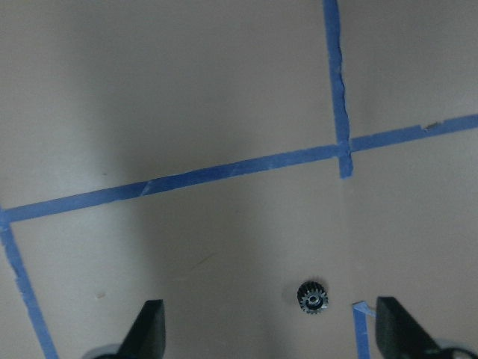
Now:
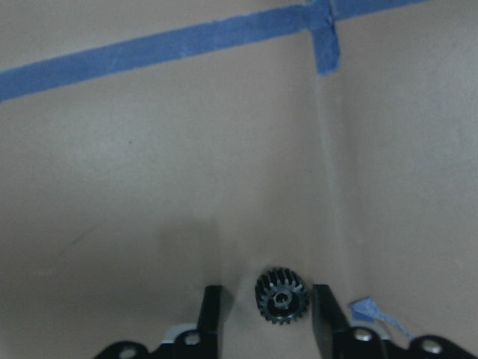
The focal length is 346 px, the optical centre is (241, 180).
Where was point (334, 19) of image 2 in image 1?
[351, 151]
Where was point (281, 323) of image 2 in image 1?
[312, 313]
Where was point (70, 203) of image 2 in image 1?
[201, 242]
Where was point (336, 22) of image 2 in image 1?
[351, 153]
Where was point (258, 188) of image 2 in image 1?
[304, 237]
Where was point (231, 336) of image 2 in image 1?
[281, 320]
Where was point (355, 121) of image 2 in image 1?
[359, 203]
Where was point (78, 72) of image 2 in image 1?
[215, 175]
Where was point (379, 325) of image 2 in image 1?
[368, 317]
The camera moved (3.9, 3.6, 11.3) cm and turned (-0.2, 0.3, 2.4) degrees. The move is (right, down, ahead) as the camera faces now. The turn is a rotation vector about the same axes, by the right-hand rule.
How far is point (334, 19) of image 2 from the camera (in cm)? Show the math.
In image 1: (351, 151)
Lens distortion: small
Without the rotation = (351, 151) rotated by (0.2, -0.3, -2.4) degrees = (348, 145)
Disparity in y = 145 − 19 = 126 px
Pixels from centre = 145 − 180 = -35 px
Depth = (focal length × move down − pixels from centre × move ahead) ÷ disparity = (346 × 3.6 − (-35) × 11.3) ÷ 126 = (1245.6 − (-395.5)) ÷ 126 = 1641.1 ÷ 126 = 13.0 cm
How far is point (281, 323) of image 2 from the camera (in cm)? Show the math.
In image 1: (312, 313)
Lens distortion: small
Without the rotation = (312, 313) rotated by (0.2, -0.3, -2.4) degrees = (315, 308)
Disparity in x = 315 − 281 = 34 px
Pixels from centre = 315 − 241 = 74 px
Depth = (focal length × move right − pixels from centre × move ahead) ÷ disparity = (346 × 3.9 − 74 × 11.3) ÷ 34 = (1349.4 − 836.2) ÷ 34 = 513.2 ÷ 34 = 15.1 cm
